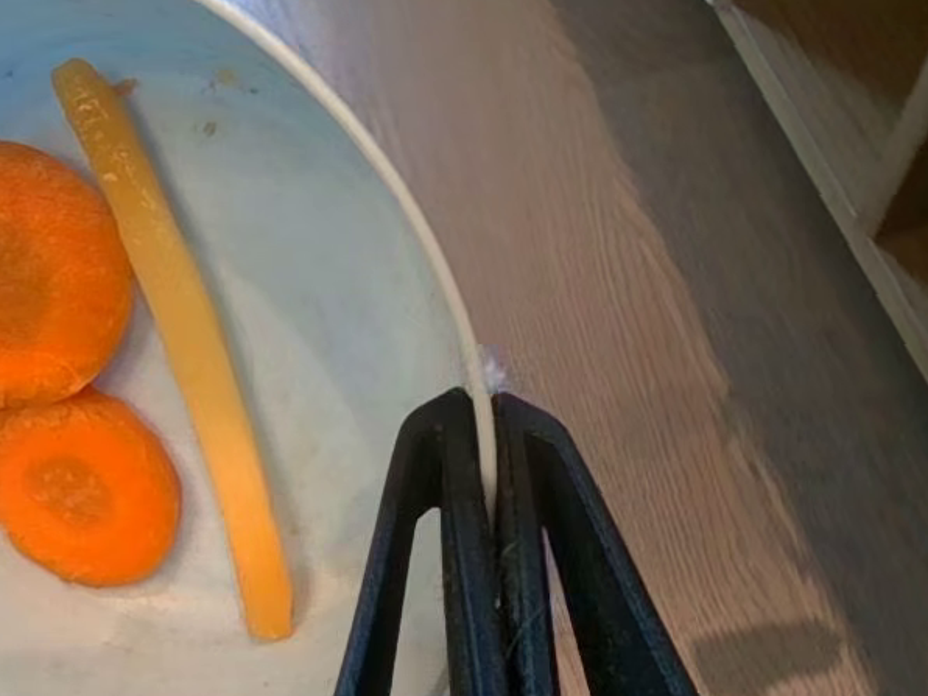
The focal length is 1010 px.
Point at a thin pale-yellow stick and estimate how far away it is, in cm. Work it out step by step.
Pixel: (159, 256)
Edge pixels: (84, 60), (290, 632)
Size in pixels = sqrt((290 - 84)^2 + (632 - 60)^2) = 608 px
Physical size ≈ 9.6 cm
Depth = focal length * physical size / size in pixels = 1010 * 9.6 / 608 = 15.9 cm
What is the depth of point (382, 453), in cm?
16.5
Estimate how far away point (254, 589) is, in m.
0.169
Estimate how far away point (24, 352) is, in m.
0.162
